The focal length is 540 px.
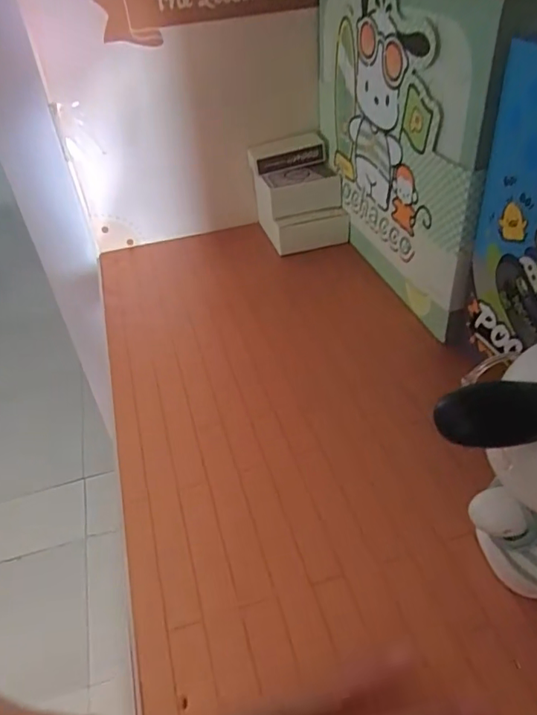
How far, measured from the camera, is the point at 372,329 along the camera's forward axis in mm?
518

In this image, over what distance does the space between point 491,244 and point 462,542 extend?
0.215 metres

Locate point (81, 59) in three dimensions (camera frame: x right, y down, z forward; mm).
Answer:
(-229, -365, 657)

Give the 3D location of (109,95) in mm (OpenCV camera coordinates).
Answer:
(-216, -356, 728)

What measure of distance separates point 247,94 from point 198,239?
249 mm

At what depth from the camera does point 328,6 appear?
54.9cm

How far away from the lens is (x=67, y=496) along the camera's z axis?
6.650 feet

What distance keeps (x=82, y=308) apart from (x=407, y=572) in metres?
0.748

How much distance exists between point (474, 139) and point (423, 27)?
96mm

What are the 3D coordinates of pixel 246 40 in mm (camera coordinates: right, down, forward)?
(-26, -378, 638)

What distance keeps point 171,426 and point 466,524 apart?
0.233 m

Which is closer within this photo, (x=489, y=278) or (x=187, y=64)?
(x=489, y=278)

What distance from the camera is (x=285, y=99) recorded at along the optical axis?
814mm

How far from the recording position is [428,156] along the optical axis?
43.2 cm

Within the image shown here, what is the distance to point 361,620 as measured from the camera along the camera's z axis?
0.997 feet

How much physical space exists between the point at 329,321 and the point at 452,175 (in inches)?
7.30

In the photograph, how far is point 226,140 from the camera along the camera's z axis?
34.74 inches

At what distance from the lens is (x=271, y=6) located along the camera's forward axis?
1.936 feet

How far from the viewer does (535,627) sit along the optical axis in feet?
0.972

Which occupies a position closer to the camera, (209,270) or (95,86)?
(209,270)

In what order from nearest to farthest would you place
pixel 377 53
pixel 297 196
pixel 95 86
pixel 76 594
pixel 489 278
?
pixel 489 278 < pixel 377 53 < pixel 297 196 < pixel 95 86 < pixel 76 594

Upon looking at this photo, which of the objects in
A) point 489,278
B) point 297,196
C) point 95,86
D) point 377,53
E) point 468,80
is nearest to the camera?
point 468,80

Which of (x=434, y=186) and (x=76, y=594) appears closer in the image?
(x=434, y=186)
